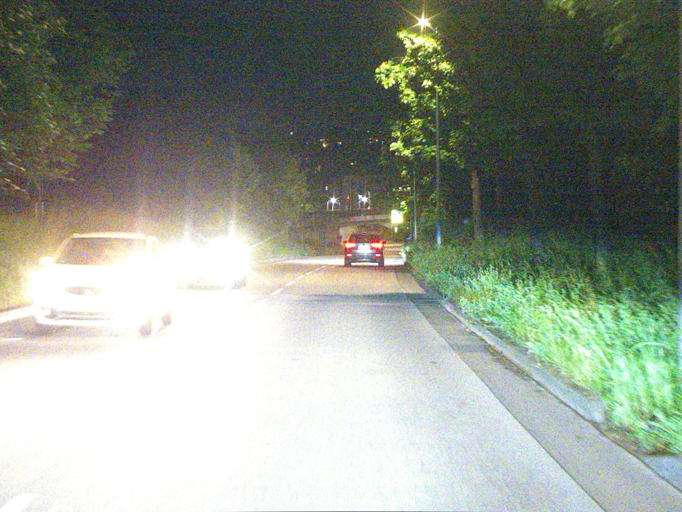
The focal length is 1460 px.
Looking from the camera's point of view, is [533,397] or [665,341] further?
[533,397]

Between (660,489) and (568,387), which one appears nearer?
(660,489)

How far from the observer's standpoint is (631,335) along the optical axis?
13047 millimetres

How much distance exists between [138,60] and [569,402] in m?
24.4

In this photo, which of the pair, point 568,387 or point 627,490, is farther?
point 568,387

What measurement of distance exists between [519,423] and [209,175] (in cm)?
5754

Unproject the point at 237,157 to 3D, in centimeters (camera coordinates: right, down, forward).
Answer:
(-490, -465, 6932)

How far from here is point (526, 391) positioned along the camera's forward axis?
14134mm

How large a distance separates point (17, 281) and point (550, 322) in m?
12.3

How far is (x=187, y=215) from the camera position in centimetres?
6859

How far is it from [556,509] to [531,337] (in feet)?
31.5

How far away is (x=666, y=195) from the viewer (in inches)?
1887

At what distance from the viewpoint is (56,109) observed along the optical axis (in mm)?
30422

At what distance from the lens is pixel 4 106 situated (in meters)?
28.1

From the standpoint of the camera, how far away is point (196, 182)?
6914 centimetres

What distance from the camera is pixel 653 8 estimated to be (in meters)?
15.9

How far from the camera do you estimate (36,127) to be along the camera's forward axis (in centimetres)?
3052

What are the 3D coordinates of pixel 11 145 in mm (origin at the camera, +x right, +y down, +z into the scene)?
(-6540, -2172, 29005)

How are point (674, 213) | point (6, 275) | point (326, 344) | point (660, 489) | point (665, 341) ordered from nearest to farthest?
1. point (660, 489)
2. point (665, 341)
3. point (326, 344)
4. point (6, 275)
5. point (674, 213)

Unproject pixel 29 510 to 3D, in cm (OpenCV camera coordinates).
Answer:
(-171, 138, 800)

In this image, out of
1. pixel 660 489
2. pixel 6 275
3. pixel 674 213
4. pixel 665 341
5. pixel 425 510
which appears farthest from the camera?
pixel 674 213

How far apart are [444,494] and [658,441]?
7.15 feet

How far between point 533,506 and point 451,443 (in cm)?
244
